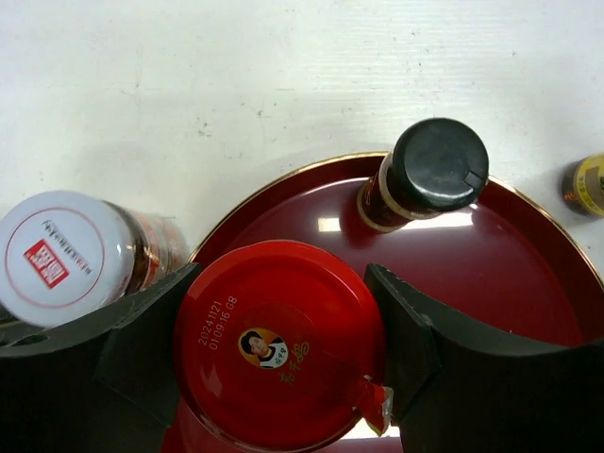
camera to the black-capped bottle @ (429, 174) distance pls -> Roughly 15.2 cm.
